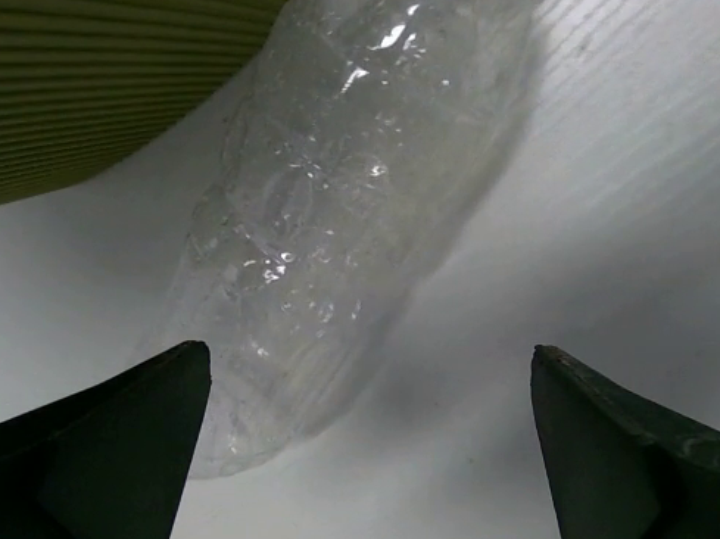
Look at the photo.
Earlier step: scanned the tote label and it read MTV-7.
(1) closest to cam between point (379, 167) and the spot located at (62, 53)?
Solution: The spot located at (62, 53)
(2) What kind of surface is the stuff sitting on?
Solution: A plain white or light grey surface
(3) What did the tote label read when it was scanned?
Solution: MTV-7
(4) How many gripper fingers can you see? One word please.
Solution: Two
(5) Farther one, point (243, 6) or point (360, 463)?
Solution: Point (360, 463)
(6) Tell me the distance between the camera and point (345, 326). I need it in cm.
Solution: 21.7 cm
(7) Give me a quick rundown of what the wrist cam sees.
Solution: A crumpled clear plastic item, like a bag or wrapper, lies on a pale surface and runs out of the top of the frame. A ribbed olive-green object is in the top left corner. Dark gripper fingers come in from the bottom left and bottom right.
